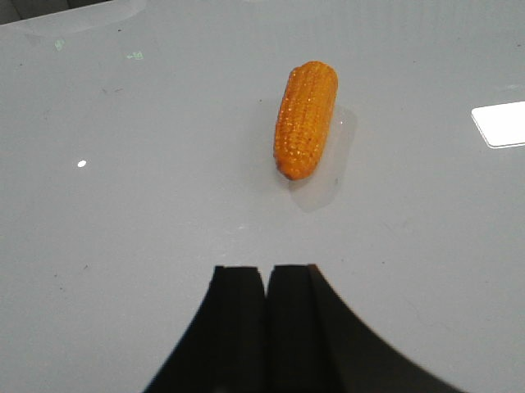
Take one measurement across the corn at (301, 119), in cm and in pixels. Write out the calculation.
Actual span ~ 4.3 cm
Edges: (278, 115), (329, 125)
Span in pixels = sqrt((329 - 278)**2 + (125 - 115)**2) = 52 px
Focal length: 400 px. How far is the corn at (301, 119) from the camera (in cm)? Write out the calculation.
Distance = focal length * actual span / span in pixels = 400 * 4.3 / 52 = 33.1 cm
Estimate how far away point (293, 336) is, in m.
0.08
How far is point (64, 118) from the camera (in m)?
0.48
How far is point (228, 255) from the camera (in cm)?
28.5
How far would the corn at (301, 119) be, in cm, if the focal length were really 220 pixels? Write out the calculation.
Distance = focal length * actual span / span in pixels = 220 * 4.3 / 52 = 18.2 cm
